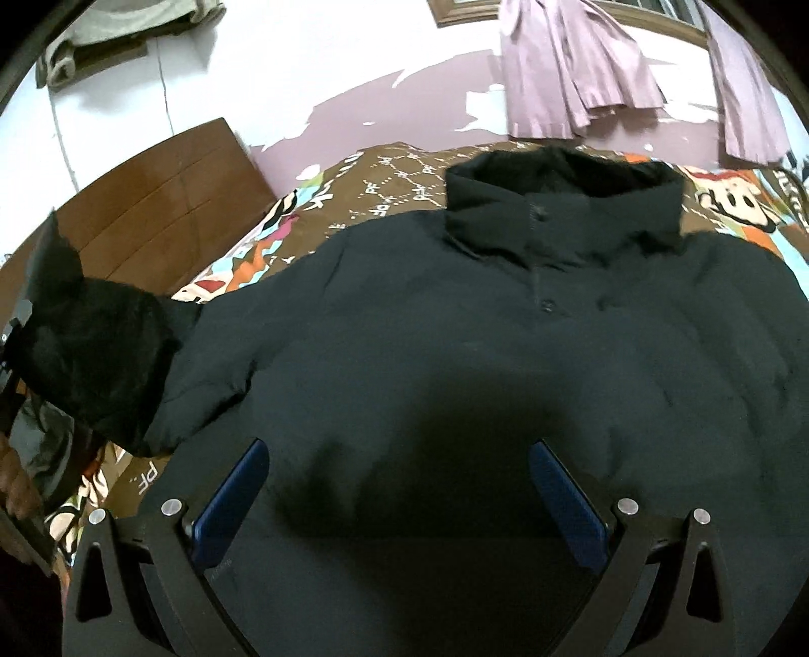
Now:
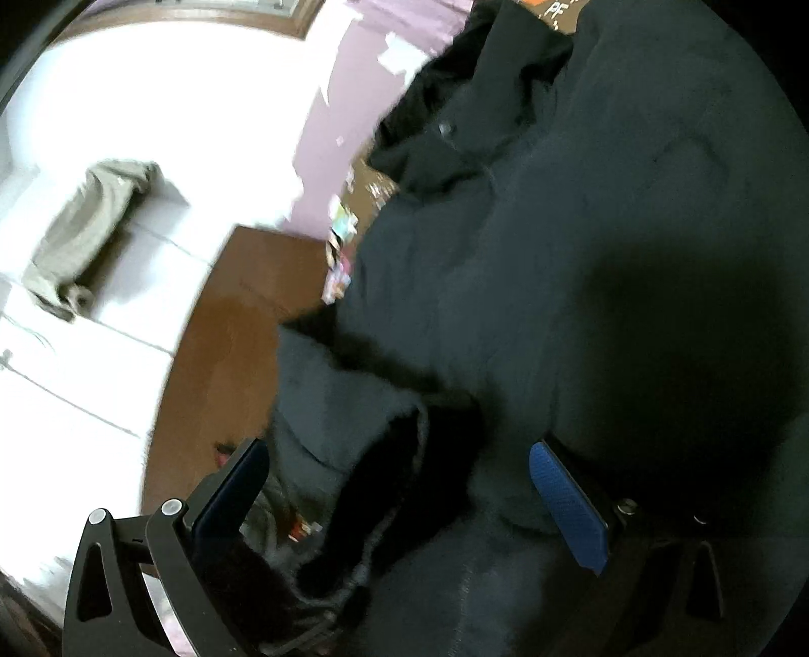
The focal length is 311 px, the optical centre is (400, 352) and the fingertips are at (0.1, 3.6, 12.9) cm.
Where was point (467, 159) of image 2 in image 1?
[529, 248]
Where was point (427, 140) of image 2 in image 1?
[518, 205]
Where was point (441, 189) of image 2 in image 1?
[477, 248]
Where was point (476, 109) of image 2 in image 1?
[577, 221]
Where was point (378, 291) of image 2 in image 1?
[349, 294]
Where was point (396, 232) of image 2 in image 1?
[408, 251]
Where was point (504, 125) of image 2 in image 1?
[584, 251]
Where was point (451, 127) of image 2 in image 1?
[544, 213]
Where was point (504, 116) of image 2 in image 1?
[591, 245]
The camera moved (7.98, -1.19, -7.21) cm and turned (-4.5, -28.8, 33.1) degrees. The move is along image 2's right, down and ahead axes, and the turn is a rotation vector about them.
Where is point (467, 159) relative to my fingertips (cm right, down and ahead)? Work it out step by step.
In image 1: (529, 248)
Lens distortion: significant, but it mostly cancels in the depth
Corrected for the turn = (529, 248) rotated by (4.5, 28.8, -33.1) degrees = (644, 43)
Parallax in x = 644 − 467 = 177 px
Pixels from centre = 644 − 400 = 244 px
Depth = (focal length × move right − pixels from centre × move ahead) / parallax = (311 × 7.98 − 244 × (-7.21)) / 177 = (2481.78 − (-1759.24)) / 177 = 4241.02 / 177 = 24.0 cm
Right of the camera ≈ 6.2 cm
Down from the camera ≈ -17.7 cm
From the fingertips = (right, down, depth) − fingertips = (6.2, -17.7, 24.0) − (0.1, 3.6, 12.9) = (6.1, -21.3, 11.1) cm
Would the fingertips close on that exact spot? no
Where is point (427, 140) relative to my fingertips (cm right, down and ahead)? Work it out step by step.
In image 1: (518, 205)
Lens distortion: significant, but it mostly cancels in the depth
Corrected for the turn = (518, 205) rotated by (4.5, 28.8, -33.1) degrees = (593, 12)
Parallax in x = 593 − 427 = 166 px
Pixels from centre = 593 − 400 = 193 px
Depth = (focal length × move right − pixels from centre × move ahead) / parallax = (311 × 7.98 − 193 × (-7.21)) / 166 = (2481.78 − (-1391.53)) / 166 = 3873.31 / 166 = 23.3 cm
Right of the camera ≈ 2.4 cm
Down from the camera ≈ -19.2 cm
From the fingertips = (right, down, depth) − fingertips = (2.4, -19.2, 23.3) − (0.1, 3.6, 12.9) = (2.3, -22.8, 10.4) cm
Would the fingertips close on that exact spot? no
